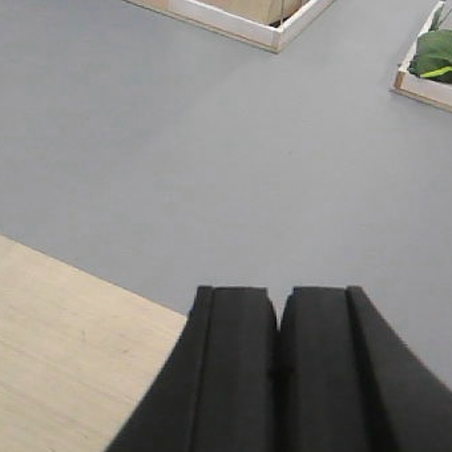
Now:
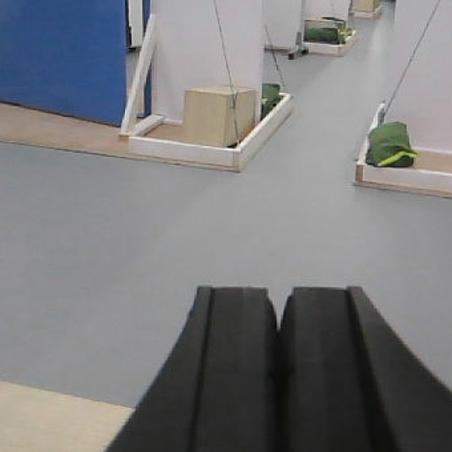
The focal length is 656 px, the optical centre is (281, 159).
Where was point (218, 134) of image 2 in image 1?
[263, 11]
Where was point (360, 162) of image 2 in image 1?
[403, 69]
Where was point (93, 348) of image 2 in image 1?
[104, 222]
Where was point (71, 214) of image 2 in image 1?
[101, 70]
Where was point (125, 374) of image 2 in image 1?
[130, 255]
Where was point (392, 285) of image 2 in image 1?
[406, 210]
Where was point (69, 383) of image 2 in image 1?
[76, 254]
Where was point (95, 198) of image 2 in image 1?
[127, 56]
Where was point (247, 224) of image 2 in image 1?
[275, 115]
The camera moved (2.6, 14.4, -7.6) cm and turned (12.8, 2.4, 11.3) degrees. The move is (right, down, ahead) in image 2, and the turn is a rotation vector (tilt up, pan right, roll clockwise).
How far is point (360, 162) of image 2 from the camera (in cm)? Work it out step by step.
In image 1: (403, 69)
Lens distortion: small
Without the rotation = (403, 69) rotated by (-12.8, -2.4, -11.3) degrees = (369, 196)
Parallax in y = 196 - 162 = 34 px
Pixels from centre = 196 - 159 = 37 px
Depth = (focal length · move down - pixels from centre · move ahead) / parallax = (656 · 14.4 - 37 · (-7.6)) / 34 = (9446.4 - (-281.2)) / 34 = 9727.6 / 34 = 286.1 cm
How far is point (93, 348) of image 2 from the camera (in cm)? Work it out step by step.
In image 1: (104, 222)
Lens distortion: small
Without the rotation = (104, 222) rotated by (-12.8, -2.4, -11.3) degrees = (96, 416)
Parallax in y = 416 - 348 = 68 px
Pixels from centre = 416 - 159 = 257 px
Depth = (focal length · move down - pixels from centre · move ahead) / parallax = (656 · 14.4 - 257 · (-7.6)) / 68 = (9446.4 - (-1953.2)) / 68 = 11399.6 / 68 = 167.6 cm
